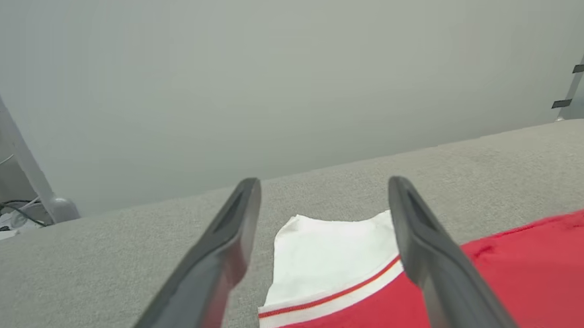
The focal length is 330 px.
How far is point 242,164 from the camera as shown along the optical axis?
2.175 feet

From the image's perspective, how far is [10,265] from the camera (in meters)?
0.343

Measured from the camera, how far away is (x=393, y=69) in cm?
61.1

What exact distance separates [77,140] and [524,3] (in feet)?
2.825

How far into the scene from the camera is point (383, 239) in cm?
31.2

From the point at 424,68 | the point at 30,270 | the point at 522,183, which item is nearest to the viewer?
the point at 30,270

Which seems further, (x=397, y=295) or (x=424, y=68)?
(x=424, y=68)

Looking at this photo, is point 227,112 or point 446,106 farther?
point 446,106

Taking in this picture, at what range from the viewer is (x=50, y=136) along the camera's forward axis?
56.2 cm

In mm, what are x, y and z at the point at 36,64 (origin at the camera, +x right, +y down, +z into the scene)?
(-384, -151, 496)

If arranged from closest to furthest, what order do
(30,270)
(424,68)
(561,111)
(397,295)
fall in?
(397,295) < (30,270) < (424,68) < (561,111)

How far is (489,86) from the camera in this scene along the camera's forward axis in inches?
26.61

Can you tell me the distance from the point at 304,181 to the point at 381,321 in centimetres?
21.6

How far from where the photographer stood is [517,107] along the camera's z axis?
0.727 m

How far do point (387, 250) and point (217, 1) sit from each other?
43.1 centimetres

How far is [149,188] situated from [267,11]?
1.325 feet

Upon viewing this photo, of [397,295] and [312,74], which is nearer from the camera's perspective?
[397,295]

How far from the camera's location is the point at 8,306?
296 mm

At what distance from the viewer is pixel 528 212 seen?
340 mm

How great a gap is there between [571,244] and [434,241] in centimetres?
32.9

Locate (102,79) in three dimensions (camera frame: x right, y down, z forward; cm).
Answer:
(-30.1, -13.5, 52.6)

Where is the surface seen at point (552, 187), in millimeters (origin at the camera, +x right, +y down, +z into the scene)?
(322, 29, 375)

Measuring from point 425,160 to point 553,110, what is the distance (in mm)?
566
